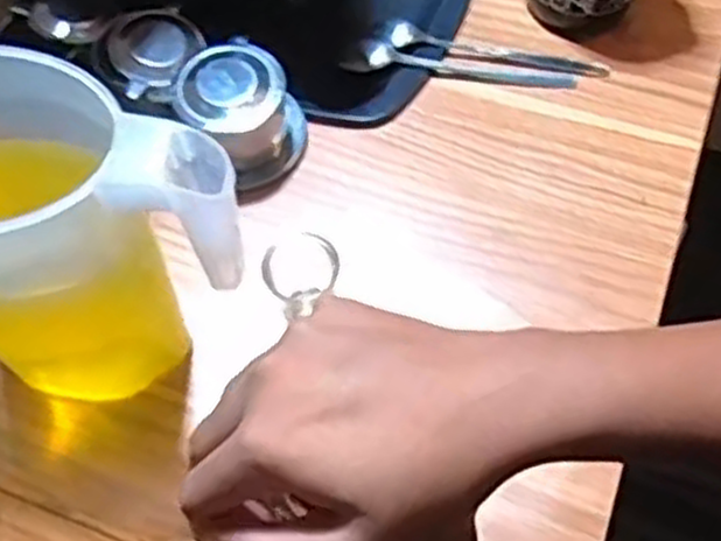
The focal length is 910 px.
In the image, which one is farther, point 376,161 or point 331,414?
point 376,161

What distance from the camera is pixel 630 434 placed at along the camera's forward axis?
1.114 feet

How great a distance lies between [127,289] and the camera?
19.13 inches

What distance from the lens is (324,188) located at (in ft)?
2.020

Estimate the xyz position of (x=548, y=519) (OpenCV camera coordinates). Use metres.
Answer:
(0.103, 0.136, 0.509)

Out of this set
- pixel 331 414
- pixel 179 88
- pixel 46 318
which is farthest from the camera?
pixel 179 88

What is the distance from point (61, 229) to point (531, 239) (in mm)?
305

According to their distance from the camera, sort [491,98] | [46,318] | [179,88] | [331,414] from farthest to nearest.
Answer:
1. [491,98]
2. [179,88]
3. [46,318]
4. [331,414]

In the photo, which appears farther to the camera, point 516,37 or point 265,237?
point 516,37

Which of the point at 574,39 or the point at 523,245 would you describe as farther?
the point at 574,39

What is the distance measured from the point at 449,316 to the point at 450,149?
128mm

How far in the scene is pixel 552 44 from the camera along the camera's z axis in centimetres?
66.9

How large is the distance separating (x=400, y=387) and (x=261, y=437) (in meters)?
0.053

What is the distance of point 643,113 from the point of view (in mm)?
638

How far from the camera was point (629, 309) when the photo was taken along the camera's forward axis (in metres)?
0.564

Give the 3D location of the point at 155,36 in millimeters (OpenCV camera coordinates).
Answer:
(-143, -163, 627)

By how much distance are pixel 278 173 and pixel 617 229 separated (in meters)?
0.231

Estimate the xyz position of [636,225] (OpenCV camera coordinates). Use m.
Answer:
(0.181, -0.030, 0.594)

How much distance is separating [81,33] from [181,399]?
27.5 cm

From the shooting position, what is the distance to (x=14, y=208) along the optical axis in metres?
0.458

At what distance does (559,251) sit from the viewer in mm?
592

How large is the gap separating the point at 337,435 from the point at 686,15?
50.4 cm

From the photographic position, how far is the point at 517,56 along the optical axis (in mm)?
667
